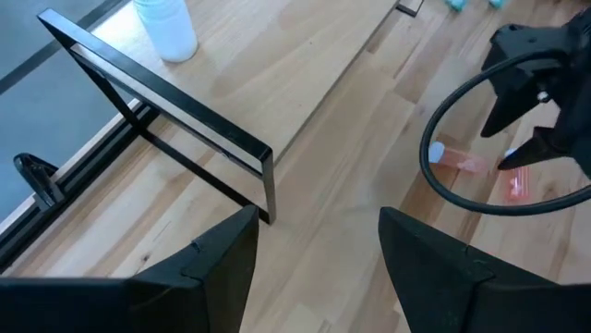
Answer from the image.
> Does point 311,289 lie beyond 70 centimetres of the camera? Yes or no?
No.
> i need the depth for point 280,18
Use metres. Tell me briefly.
Point 280,18 sits 0.263 metres from the camera.
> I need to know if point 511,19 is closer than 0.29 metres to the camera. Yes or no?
No.
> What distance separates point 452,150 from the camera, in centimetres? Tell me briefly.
In this image, the depth of point 452,150 is roughly 38.4 centimetres.
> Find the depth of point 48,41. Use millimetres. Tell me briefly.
The camera sees point 48,41 at a depth of 1447 millimetres.
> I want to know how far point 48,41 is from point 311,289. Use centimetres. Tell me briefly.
The distance separating point 48,41 and point 311,289 is roughly 183.4 centimetres.
